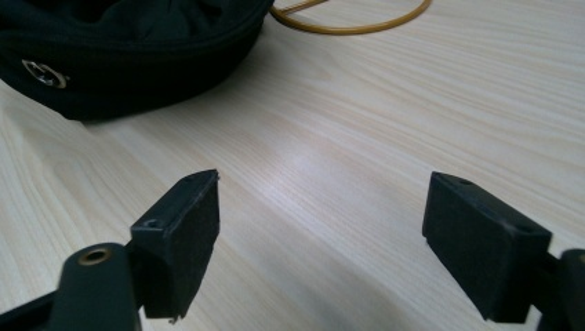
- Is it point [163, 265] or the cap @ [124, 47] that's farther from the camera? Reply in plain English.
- The farther one is the cap @ [124, 47].
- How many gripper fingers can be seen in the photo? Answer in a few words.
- Two fingers
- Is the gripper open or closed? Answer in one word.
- Open
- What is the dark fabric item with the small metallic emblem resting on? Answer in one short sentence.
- It is resting on a pale wood-grain surface.
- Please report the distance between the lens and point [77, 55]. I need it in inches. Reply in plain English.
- Around 6.5 inches.
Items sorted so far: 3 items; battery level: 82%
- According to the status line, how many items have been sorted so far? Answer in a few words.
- 3 items
